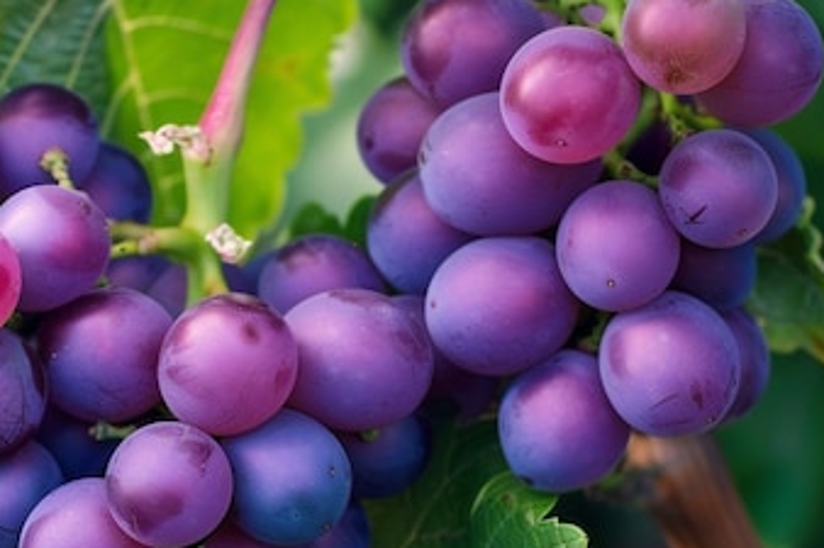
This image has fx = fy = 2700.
est. distance the purple grape at <493, 174> to the green leaf at <810, 300>: 6.3 centimetres
lens-to-green leaf at <810, 300> distance: 37.9 centimetres
the purple grape at <493, 174> camera distance: 34.2 centimetres
the purple grape at <493, 174> grip opening: 2.0 centimetres
